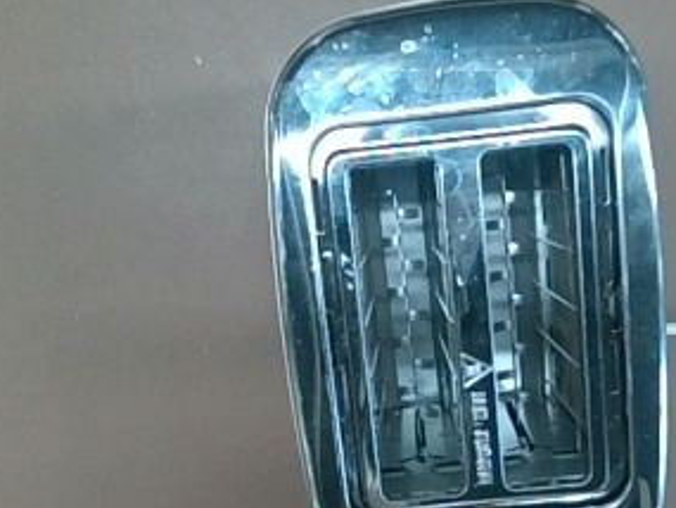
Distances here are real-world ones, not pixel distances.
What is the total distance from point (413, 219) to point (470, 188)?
0.03m

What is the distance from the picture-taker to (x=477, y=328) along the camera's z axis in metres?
0.37

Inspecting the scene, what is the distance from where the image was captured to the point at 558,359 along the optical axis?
0.38 metres

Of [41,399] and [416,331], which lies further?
[41,399]

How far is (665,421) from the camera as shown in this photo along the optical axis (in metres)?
0.37

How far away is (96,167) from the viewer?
55.8cm

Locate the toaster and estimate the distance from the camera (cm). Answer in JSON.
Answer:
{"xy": [463, 366], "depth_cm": 36.9}

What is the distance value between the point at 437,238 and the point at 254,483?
26.4 centimetres

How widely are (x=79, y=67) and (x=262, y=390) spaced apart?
216 mm

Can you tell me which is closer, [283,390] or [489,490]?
[489,490]

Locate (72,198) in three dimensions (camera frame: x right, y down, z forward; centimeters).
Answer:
(-15.8, -3.2, 56.0)

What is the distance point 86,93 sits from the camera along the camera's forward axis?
0.56 m

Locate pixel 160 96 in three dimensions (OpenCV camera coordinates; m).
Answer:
(-0.103, -0.090, 0.553)

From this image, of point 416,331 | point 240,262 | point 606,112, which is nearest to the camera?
point 606,112

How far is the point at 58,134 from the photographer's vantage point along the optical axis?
1.832ft

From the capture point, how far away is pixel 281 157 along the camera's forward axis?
369 millimetres

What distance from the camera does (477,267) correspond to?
14.53 inches

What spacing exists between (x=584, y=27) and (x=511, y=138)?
0.05 m
